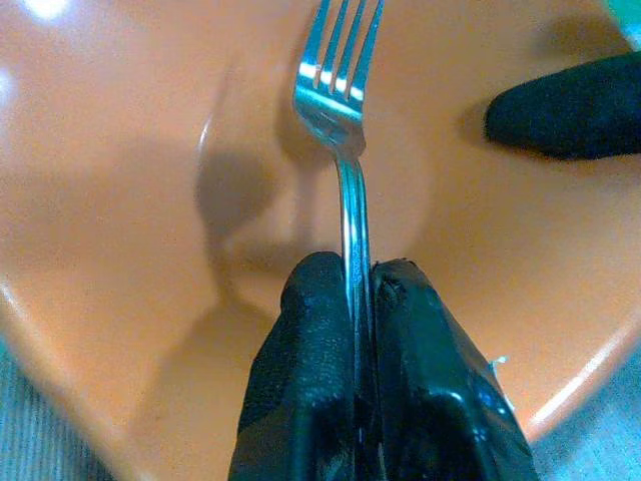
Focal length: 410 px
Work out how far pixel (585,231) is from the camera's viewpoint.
0.121 metres
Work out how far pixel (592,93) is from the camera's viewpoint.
0.122 metres
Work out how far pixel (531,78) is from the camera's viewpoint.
0.147 metres
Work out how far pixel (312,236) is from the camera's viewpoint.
0.136 metres
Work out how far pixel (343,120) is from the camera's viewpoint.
0.123 metres
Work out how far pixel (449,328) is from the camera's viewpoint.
0.068 metres
